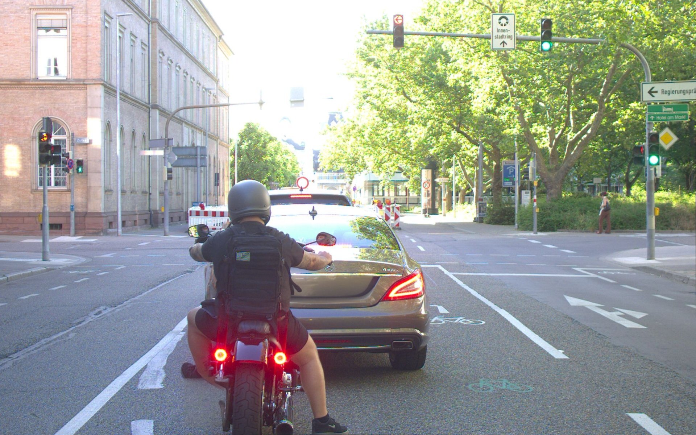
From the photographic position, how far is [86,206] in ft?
158

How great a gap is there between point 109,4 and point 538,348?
3844 cm

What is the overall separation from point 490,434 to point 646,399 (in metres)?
2.04

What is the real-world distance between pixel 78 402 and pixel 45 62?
4074 centimetres

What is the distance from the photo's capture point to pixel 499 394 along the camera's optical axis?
9646mm

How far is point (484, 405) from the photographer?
9.20m

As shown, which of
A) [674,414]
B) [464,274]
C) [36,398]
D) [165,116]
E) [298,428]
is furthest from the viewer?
[165,116]

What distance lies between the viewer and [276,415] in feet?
22.4

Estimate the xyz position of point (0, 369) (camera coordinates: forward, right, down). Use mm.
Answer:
(11346, -3149, 1424)

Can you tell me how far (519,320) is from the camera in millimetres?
15467

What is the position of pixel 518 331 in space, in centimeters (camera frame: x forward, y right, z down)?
(1416, 197, 134)

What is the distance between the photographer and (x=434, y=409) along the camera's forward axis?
29.5 ft

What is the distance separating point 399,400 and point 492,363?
232 cm

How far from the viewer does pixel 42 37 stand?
4830cm

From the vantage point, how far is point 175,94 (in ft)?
209

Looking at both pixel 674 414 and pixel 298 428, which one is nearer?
pixel 298 428

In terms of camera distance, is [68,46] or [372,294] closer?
[372,294]

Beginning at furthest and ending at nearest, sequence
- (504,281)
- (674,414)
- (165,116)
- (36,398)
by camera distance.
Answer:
(165,116), (504,281), (36,398), (674,414)

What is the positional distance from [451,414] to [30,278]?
1723 centimetres

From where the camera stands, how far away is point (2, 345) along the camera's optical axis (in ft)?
43.4

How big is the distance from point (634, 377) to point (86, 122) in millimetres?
40075

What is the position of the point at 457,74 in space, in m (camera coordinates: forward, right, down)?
(69.32, 6.26, -7.71)
